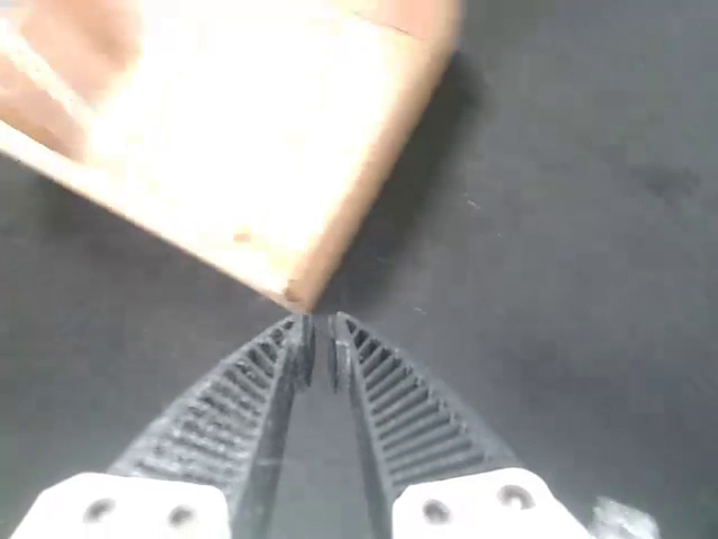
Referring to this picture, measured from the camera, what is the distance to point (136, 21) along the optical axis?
0.863 feet

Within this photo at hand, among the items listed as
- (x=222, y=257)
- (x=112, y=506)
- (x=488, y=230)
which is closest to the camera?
(x=112, y=506)

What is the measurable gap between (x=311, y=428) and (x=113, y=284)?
4.46 inches

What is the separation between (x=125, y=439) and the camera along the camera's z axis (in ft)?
0.716

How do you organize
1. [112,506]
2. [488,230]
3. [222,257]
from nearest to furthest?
[112,506] < [222,257] < [488,230]

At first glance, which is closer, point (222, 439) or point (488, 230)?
point (222, 439)

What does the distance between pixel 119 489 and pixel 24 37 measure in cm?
21.9

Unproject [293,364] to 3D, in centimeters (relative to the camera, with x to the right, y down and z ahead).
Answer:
(-1.4, 2.4, 12.0)

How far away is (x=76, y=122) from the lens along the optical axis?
25.4 cm

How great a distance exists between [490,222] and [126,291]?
0.170m

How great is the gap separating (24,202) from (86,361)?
89mm

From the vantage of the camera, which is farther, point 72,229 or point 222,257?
point 72,229

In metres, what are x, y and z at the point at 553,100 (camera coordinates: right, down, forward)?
(0.095, -0.077, 0.241)

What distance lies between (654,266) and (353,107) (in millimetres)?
152

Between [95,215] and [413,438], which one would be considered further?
[95,215]

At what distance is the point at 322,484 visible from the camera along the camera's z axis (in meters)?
0.206

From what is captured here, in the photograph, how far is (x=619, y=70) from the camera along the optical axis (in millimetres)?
241

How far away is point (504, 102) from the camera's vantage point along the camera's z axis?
0.796ft

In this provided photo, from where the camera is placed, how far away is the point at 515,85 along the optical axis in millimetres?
244

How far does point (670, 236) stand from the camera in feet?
0.719

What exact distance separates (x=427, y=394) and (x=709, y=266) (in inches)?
7.02

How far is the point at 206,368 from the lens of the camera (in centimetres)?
22.3

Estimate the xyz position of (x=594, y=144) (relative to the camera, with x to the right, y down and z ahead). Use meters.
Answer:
(0.110, -0.055, 0.233)
